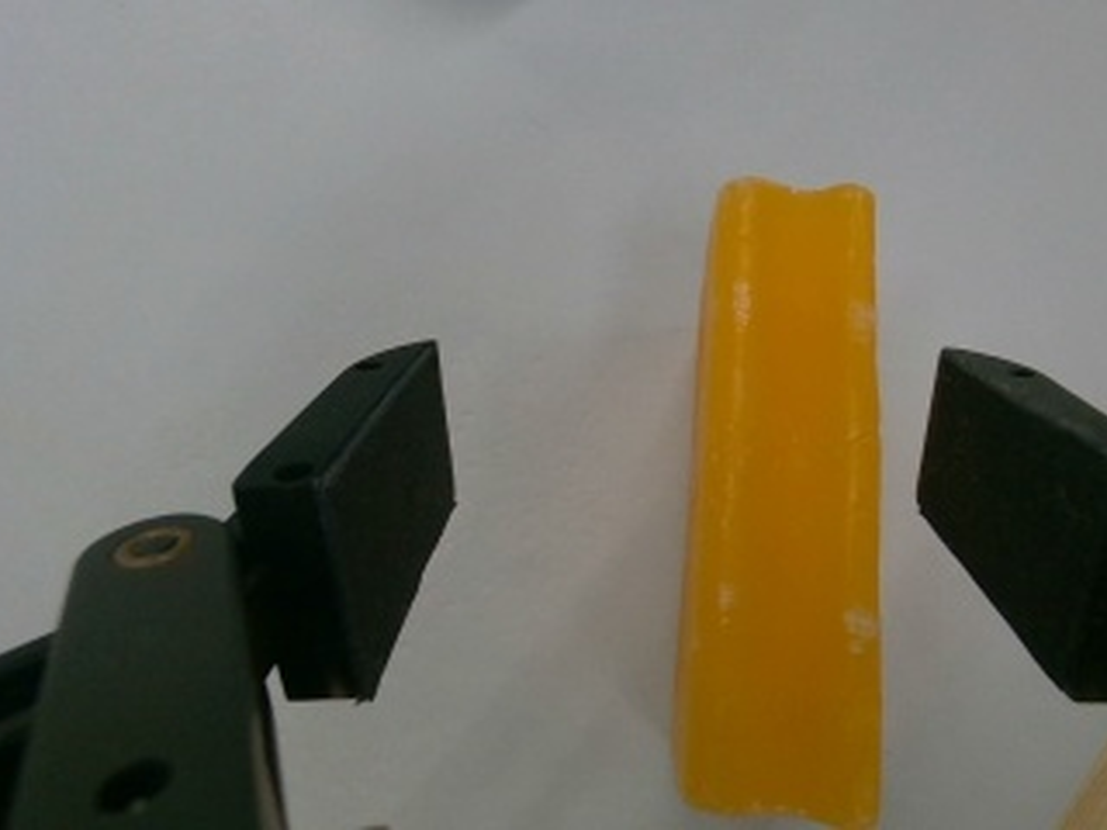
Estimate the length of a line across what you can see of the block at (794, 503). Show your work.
Real size ≈ 3.2 cm
Opposite edges: (690, 503), (880, 503)
Size in pixels = 880 - 690 = 190 px
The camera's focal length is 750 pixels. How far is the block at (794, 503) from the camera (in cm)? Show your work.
Depth = focal length * real size / size in pixels = 750 * 3.2 / 190 = 12.6 cm
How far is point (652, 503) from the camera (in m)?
0.19
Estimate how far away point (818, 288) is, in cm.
13.6
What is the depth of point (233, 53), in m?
0.23
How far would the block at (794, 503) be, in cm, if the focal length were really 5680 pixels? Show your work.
Depth = focal length * real size / size in pixels = 5680 * 3.2 / 190 = 95.7 cm
